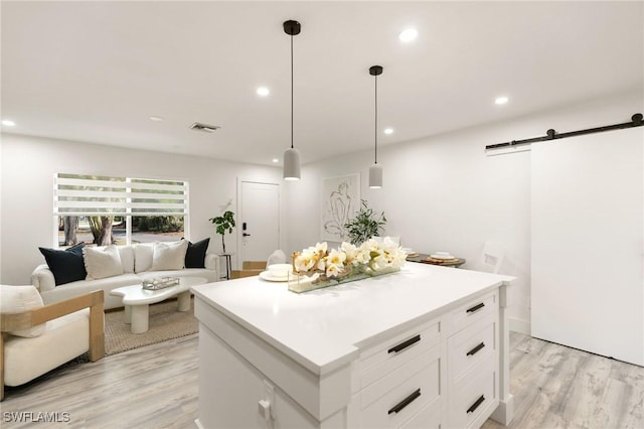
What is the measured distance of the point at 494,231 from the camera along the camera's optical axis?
3.48 m

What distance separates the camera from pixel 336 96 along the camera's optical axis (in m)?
2.74

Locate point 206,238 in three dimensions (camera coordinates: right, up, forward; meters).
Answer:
(-2.20, -0.45, 5.46)

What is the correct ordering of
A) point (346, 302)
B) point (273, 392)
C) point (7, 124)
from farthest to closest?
point (7, 124) > point (346, 302) > point (273, 392)

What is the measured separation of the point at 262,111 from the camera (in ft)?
10.2

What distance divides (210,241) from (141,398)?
12.3 ft

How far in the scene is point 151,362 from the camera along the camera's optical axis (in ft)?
8.56

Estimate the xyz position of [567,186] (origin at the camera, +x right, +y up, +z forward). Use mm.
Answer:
(2481, 280, 2896)

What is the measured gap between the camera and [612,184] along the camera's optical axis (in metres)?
2.65

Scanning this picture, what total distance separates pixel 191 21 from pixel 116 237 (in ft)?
14.3

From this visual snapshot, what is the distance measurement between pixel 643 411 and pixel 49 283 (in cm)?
574

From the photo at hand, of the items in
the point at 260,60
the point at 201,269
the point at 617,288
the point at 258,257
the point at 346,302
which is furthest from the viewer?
the point at 258,257

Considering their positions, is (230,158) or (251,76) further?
(230,158)

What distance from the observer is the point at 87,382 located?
229 cm

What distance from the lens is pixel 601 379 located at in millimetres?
2326

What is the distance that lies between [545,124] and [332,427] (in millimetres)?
3669

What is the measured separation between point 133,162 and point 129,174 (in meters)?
0.22

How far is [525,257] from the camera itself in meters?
3.26

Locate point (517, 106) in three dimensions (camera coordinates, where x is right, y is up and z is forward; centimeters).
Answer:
(205, 113, 299)

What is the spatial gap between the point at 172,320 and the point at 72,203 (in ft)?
8.32

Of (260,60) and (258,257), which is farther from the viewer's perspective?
(258,257)

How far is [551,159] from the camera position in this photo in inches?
118

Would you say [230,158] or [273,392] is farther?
[230,158]
